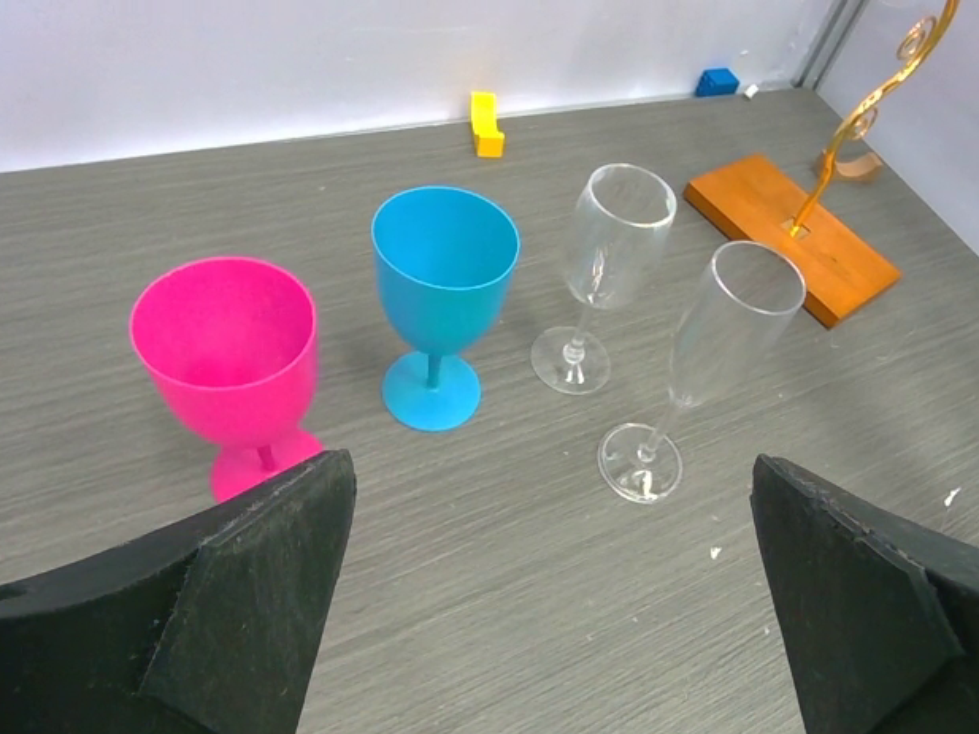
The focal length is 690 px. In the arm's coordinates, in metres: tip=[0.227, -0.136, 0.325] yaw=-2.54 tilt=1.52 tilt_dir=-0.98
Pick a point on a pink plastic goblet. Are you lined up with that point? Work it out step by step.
Pink plastic goblet: pixel (224, 321)
Spot straight below the gripper: (447, 733)
Gap right in the image ≈ -0.149 m
Gap up in the image ≈ 0.181 m
Image right, in the arm's axes = (cos(yaw), sin(yaw)) = (cos(-2.54), sin(-2.54)) = (-0.824, -0.566)
Image up, in the arm's axes = (-sin(yaw), cos(yaw)) = (0.566, -0.824)
Move = gap right * image right + gap up * image up = -0.149 * (-0.824, -0.566) + 0.181 * (0.566, -0.824) = (0.225, -0.065) m
New position = tip + move = (0.227, -0.136) + (0.225, -0.065) = (0.452, -0.201) m
Length of the move = sqrt(0.225^2 + (-0.065)^2) = 0.234 m
Lined up (within 0.02 m)? 0.234 >= 0.02, so no
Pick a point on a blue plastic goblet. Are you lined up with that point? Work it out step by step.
Blue plastic goblet: pixel (443, 233)
Spot straight below the gripper: (447, 733)
Gap right in the image ≈ -0.037 m
Gap up in the image ≈ 0.262 m
Image right, in the arm's axes = (cos(yaw), sin(yaw)) = (cos(-2.54), sin(-2.54)) = (-0.824, -0.566)
Image up, in the arm's axes = (-sin(yaw), cos(yaw)) = (0.566, -0.824)
Move = gap right * image right + gap up * image up = -0.037 * (-0.824, -0.566) + 0.262 * (0.566, -0.824) = (0.179, -0.195) m
New position = tip + move = (0.227, -0.136) + (0.179, -0.195) = (0.406, -0.331) m
Length of the move = sqrt(0.179^2 + (-0.195)^2) = 0.265 m
Lined up (within 0.02 m)? 0.265 >= 0.02, so no
